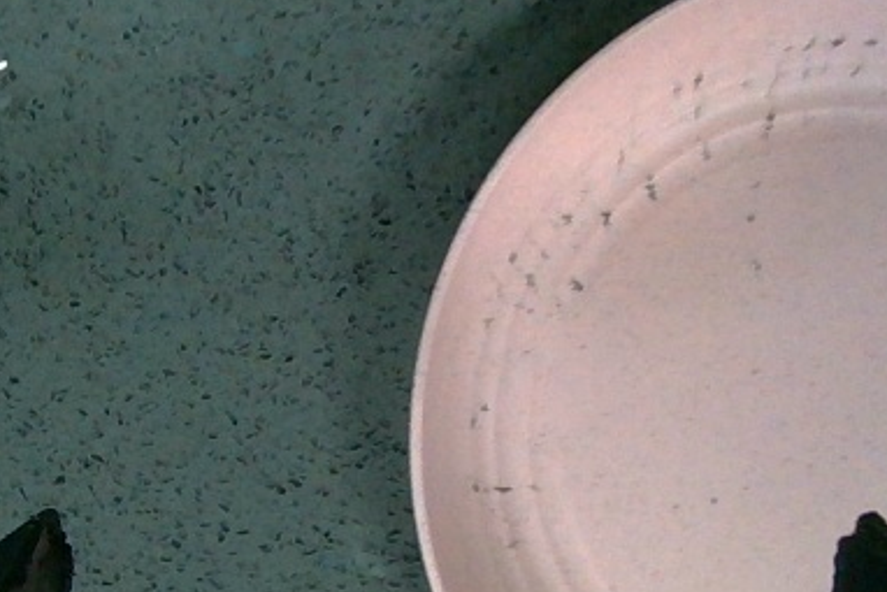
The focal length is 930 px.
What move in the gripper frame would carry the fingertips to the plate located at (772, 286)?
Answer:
9.4 centimeters right, 3.3 centimeters down, 13.3 centimeters forward
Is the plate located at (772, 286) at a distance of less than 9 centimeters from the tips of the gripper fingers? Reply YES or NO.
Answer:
NO
